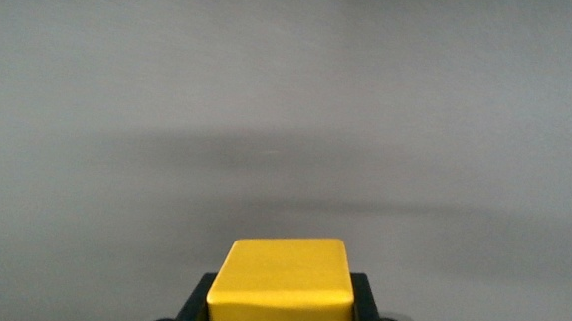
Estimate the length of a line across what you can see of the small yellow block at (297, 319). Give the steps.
True size ≈ 4.6 cm
Endpoints: (210, 319), (351, 319)
Apparent size = 351 - 210 = 141 px
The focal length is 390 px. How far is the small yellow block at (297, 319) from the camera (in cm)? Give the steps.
Depth = focal length * true size / apparent size = 390 * 4.6 / 141 = 12.7 cm
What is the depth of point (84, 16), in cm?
30.9
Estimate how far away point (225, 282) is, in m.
0.13
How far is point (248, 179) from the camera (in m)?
0.32
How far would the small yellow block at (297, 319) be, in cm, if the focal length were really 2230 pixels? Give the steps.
Depth = focal length * true size / apparent size = 2230 * 4.6 / 141 = 72.8 cm
